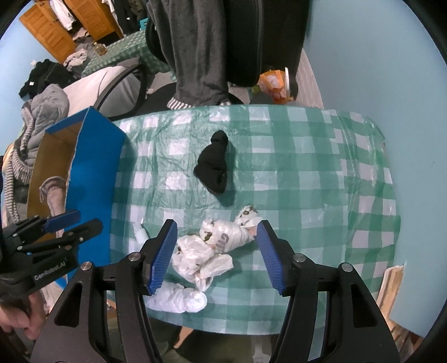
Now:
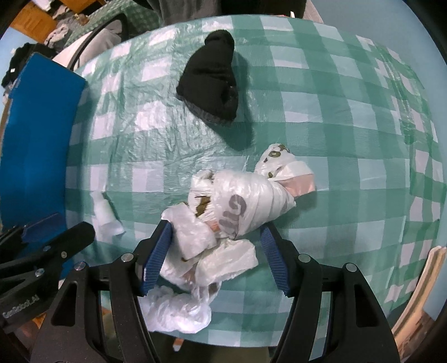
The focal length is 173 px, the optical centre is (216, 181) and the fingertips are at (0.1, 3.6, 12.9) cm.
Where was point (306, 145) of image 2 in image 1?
[265, 204]
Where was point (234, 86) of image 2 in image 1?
[225, 171]
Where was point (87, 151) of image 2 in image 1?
[130, 195]
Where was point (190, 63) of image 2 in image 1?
[201, 156]
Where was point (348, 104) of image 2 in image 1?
[298, 175]
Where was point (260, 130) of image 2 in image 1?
[239, 196]
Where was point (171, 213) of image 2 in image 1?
[186, 238]
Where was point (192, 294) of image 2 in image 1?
[196, 285]
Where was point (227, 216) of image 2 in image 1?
[219, 242]
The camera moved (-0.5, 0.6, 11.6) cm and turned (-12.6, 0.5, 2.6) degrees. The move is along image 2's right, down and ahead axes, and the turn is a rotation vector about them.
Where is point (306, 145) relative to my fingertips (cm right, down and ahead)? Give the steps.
Match in image 1: (265, 204)
Lens distortion: too large to triangulate
Depth ≈ 12.4 cm
Right of the camera ≈ 7.3 cm
Down from the camera ≈ -2.9 cm
From the fingertips = (right, down, depth) − fingertips = (7.3, -2.9, 12.4) − (0.1, 3.6, 12.9) = (7.2, -6.5, -0.5) cm
If I closed now, would that point be between the fingertips? no
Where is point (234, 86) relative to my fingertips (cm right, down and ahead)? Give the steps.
Match in image 1: (225, 171)
Lens distortion: too large to triangulate
Depth ≈ 11.1 cm
Right of the camera ≈ 1.3 cm
Down from the camera ≈ -6.9 cm
From the fingertips = (right, down, depth) − fingertips = (1.3, -6.9, 11.1) − (0.1, 3.6, 12.9) = (1.2, -10.5, -1.8) cm
If I closed now, would that point be between the fingertips? no
